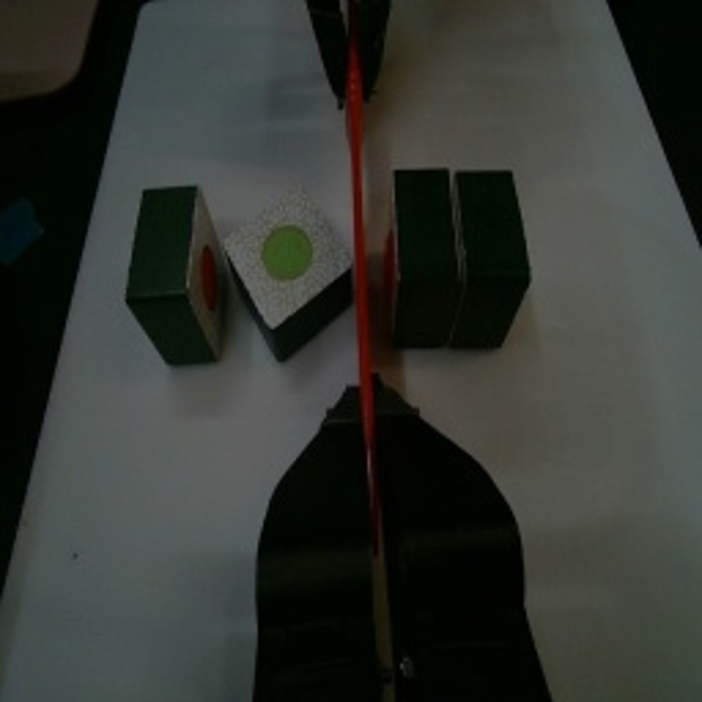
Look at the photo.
From this vantage point, how far off is the spot at (x=401, y=228)? No need to be exact. Say it as you would aloud.
Answer:
Five inches
Under 9.8 inches from the camera, the single block near (x=179, y=275)? (Y/N)
Answer:
Y
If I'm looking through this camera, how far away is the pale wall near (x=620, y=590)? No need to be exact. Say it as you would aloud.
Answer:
No pale wall visible
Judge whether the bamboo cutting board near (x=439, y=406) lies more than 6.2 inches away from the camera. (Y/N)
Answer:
Not found
